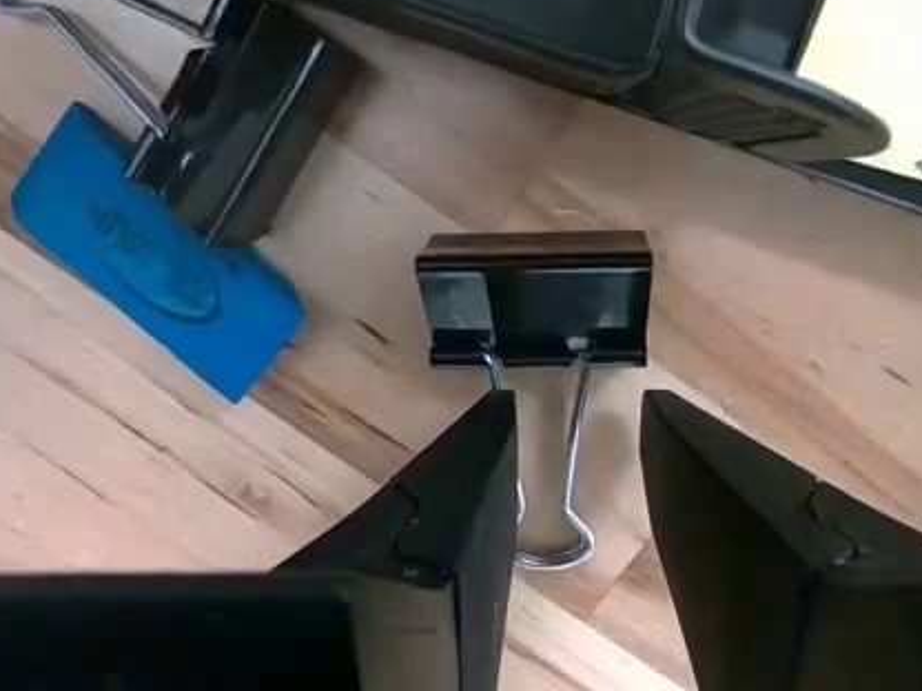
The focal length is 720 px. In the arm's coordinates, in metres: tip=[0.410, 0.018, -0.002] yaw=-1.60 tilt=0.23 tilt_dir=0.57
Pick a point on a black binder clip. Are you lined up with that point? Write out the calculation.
Black binder clip: pixel (535, 304)
Spot straight below the gripper: (589, 407)
Offset right in the image ≈ -0.008 m
Offset up in the image ≈ 0.019 m
Image right, in the arm's axes = (cos(yaw), sin(yaw)) = (cos(-1.60), sin(-1.60)) = (-0.029, -1.000)
Image up, in the arm's axes = (-sin(yaw), cos(yaw)) = (1.000, -0.029)
Move = offset right × image right + offset up × image up = -0.008 × (-0.029, -1.000) + 0.019 × (1.000, -0.029) = (0.019, 0.007) m
Target = tip + move = (0.410, 0.018) + (0.019, 0.007) = (0.429, 0.025) m
Length of the move = √(0.019² + 0.007²) = 0.02025 m
Lined up (within 0.02 m)? 0.02025 ≥ 0.02, so no
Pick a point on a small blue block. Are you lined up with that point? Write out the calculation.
Small blue block: pixel (154, 273)
Spot straight below the gripper: (589, 407)
Offset right in the image ≈ -0.066 m
Offset up in the image ≈ 0.022 m
Image right, in the arm's axes = (cos(yaw), sin(yaw)) = (cos(-1.60), sin(-1.60)) = (-0.029, -1.000)
Image up, in the arm's axes = (-sin(yaw), cos(yaw)) = (1.000, -0.029)
Move = offset right × image right + offset up × image up = -0.066 × (-0.029, -1.000) + 0.022 × (1.000, -0.029) = (0.024, 0.065) m
Target = tip + move = (0.410, 0.018) + (0.024, 0.065) = (0.434, 0.083) m
Length of the move = √(0.024² + 0.065²) = 0.069 m
Lined up (within 0.02 m)? 0.069 ≥ 0.02, so no
